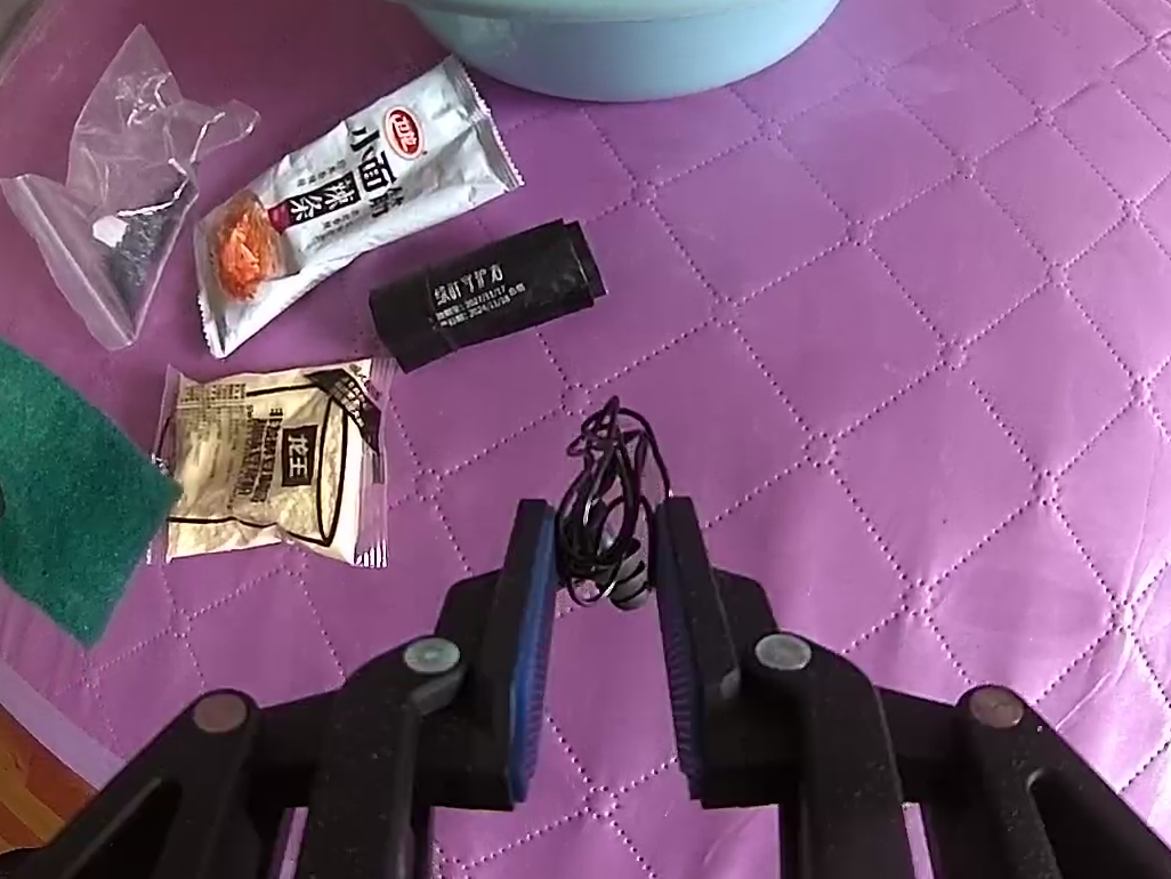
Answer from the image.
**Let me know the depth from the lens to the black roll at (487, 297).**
232 mm.

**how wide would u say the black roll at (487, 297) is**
31 mm.

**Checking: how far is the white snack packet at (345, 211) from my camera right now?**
253 mm.

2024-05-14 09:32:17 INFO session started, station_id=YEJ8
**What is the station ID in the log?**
The station ID is YEJ8.

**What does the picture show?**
A black gripper is positioned around a bundle of thin black cable on a purple quilted surface, with several small items nearby.

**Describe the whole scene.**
A purple quilted cover holds two snack-like packets, a rolled black bag, a clear zip bag with dark contents and a green cloth-like piece, mostly on the left. A light blue basin sits at the top. In the lower part, the two jaws of a black gripper are on either side of a tangled black cable.

